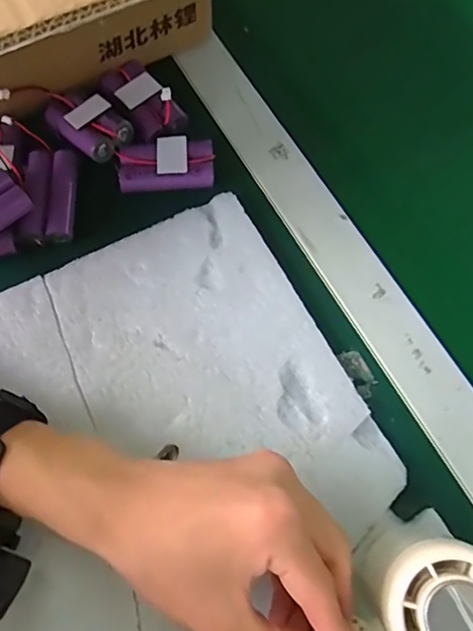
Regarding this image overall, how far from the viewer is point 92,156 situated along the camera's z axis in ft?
1.095

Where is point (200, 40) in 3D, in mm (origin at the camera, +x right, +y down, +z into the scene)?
(-30, -221, 394)

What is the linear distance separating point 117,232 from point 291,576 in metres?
0.225

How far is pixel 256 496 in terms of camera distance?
207 millimetres

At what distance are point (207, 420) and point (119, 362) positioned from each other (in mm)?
63

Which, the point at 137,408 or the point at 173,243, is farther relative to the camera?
the point at 173,243

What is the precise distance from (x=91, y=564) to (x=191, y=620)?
0.279 feet

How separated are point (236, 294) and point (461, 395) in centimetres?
14.7

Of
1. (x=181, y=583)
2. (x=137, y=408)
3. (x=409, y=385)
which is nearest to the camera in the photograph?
(x=181, y=583)

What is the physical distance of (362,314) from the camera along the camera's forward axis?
33.7 centimetres

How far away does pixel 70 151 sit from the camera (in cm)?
34.1

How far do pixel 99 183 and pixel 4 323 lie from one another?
11.6cm

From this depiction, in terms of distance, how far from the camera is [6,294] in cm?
31.3

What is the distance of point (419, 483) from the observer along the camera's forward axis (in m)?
0.304

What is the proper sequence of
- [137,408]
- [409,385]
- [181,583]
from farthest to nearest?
[409,385] > [137,408] > [181,583]

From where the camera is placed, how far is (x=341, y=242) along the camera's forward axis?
0.350m

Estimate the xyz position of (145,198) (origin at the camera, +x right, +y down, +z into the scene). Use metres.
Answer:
(-0.064, -0.081, 0.340)

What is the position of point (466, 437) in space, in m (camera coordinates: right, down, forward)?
(0.132, 0.070, 0.318)

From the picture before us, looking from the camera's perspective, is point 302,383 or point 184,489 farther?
point 302,383

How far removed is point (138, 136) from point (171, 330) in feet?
0.473

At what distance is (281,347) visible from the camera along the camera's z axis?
0.313 m

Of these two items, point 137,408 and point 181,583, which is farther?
point 137,408

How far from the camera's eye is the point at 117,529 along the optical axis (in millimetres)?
213
